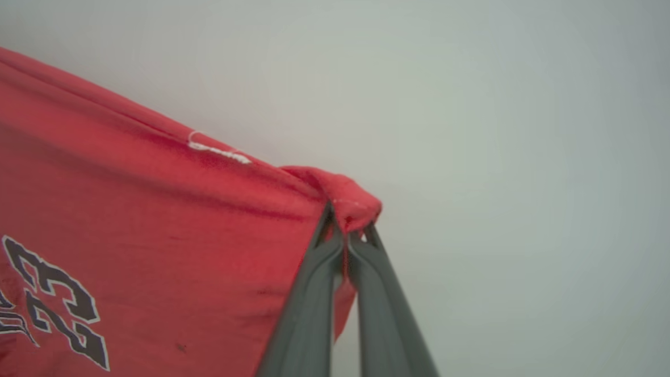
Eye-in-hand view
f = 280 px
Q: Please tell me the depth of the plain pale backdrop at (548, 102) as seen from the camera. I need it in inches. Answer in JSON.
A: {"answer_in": 8.5}
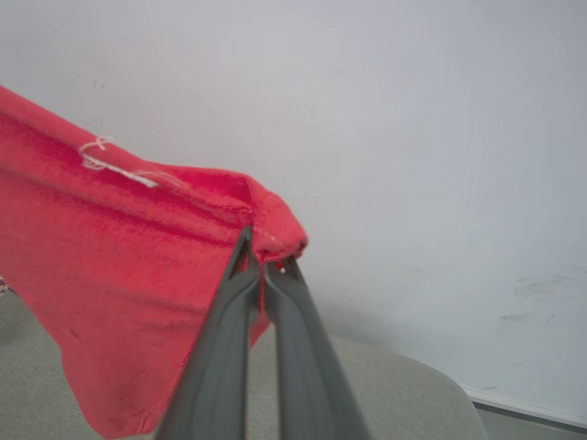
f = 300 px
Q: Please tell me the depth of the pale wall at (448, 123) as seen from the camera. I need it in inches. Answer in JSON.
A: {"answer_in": 15.2}
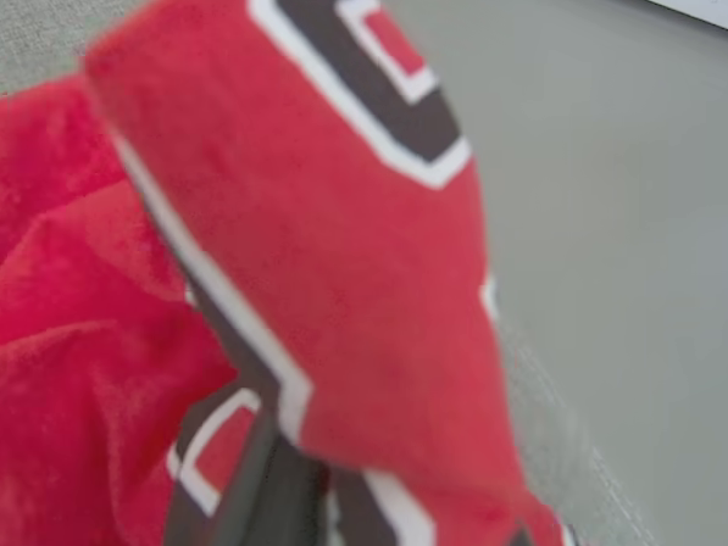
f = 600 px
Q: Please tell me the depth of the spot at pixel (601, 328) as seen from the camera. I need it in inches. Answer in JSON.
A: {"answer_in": 25.6}
